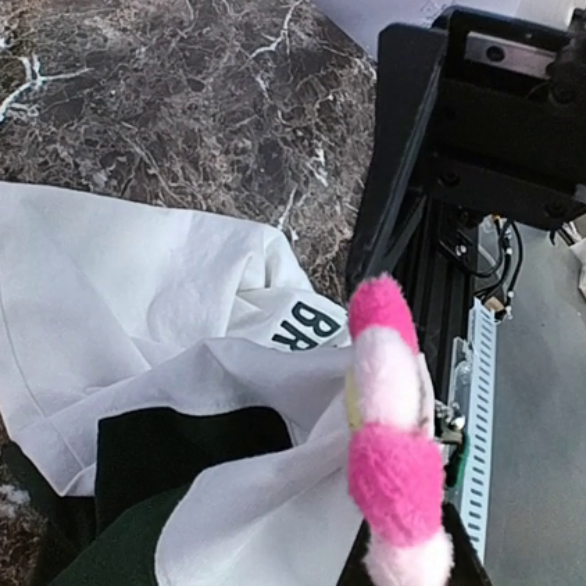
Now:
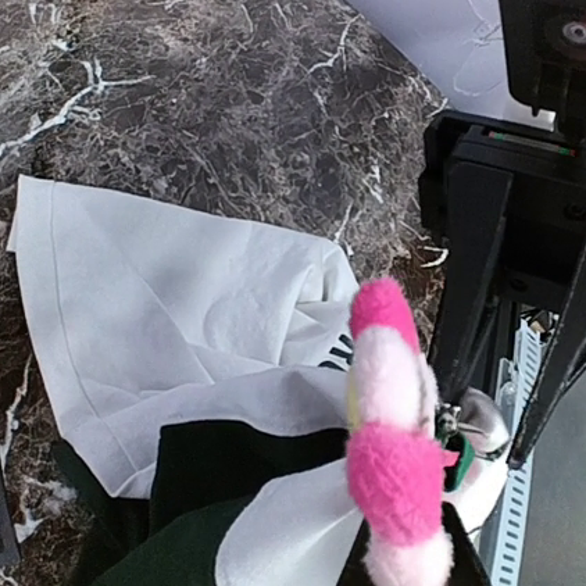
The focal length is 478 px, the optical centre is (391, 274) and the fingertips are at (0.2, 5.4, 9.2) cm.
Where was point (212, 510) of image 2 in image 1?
[150, 504]
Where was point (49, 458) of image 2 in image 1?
[0, 462]
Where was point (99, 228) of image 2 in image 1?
[38, 226]
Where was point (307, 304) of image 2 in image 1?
[249, 292]
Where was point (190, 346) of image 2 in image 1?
[132, 340]
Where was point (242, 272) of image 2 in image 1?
[183, 263]
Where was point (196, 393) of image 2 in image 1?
[131, 384]
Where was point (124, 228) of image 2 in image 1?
[63, 224]
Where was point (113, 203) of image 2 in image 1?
[51, 199]
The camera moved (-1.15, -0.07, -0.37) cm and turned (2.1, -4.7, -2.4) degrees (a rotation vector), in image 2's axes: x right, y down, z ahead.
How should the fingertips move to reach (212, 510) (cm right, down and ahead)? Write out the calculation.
Match in image 1: (150, 504)
Lens distortion: too large to triangulate
Depth ≈ 14.3 cm
Right of the camera ≈ -6.2 cm
Down from the camera ≈ 8.1 cm
From the fingertips = (right, down, depth) - fingertips = (-6.2, 8.1, 14.3) - (0.2, 5.4, 9.2) = (-6.4, 2.7, 5.1) cm
If I closed now, would that point be between the fingertips? no
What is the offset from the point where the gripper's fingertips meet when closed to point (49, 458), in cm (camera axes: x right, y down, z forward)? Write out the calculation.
Match in image 1: (0, 462)
Lens distortion: too large to triangulate
Depth ≈ 17.6 cm
Right of the camera ≈ -16.4 cm
Down from the camera ≈ 8.8 cm
From the fingertips = (right, down, depth) - fingertips = (-16.4, 8.8, 17.6) - (0.2, 5.4, 9.2) = (-16.6, 3.4, 8.4) cm
If I closed now, would that point be between the fingertips? no
